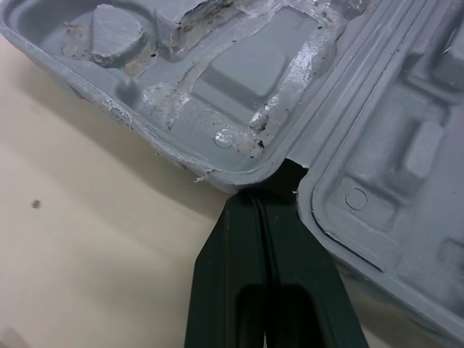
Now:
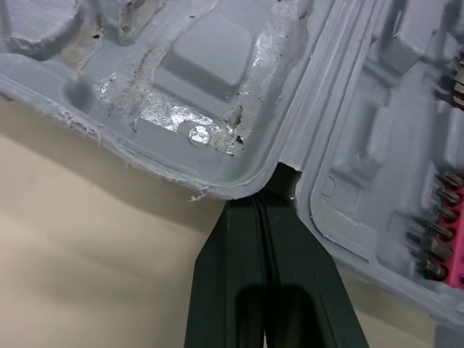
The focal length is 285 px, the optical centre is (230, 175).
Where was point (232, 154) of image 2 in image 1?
moved
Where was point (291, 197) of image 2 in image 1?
moved
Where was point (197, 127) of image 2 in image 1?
moved
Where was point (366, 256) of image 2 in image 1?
moved
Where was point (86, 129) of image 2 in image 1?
moved
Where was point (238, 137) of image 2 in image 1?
moved
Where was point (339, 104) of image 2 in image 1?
moved
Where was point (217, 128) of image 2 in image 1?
moved
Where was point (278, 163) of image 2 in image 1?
moved
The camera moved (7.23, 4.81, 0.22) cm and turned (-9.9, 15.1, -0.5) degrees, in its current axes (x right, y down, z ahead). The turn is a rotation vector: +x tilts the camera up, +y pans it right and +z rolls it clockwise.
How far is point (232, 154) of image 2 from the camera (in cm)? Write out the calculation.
In image 1: it moved, so can't triangulate
Depth ≈ 9.9 cm
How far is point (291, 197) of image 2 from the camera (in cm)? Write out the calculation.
In image 1: it moved, so can't triangulate
Depth ≈ 8.3 cm
